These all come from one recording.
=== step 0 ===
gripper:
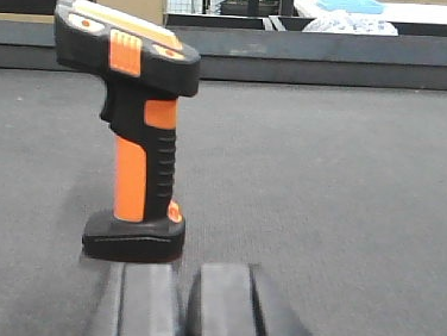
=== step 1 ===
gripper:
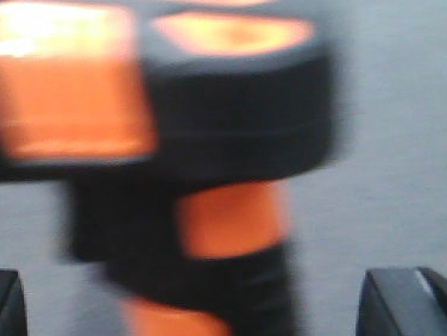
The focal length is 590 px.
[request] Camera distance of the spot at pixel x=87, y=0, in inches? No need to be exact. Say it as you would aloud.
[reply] four inches
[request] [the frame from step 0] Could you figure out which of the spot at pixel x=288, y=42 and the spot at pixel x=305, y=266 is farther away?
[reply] the spot at pixel x=288, y=42
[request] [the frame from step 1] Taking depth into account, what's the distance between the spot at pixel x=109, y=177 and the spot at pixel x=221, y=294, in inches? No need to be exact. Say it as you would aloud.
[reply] two inches
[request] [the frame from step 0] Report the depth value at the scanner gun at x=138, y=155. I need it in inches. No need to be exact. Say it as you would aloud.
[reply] seventeen inches
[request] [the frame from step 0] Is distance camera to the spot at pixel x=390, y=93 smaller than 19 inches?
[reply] nope
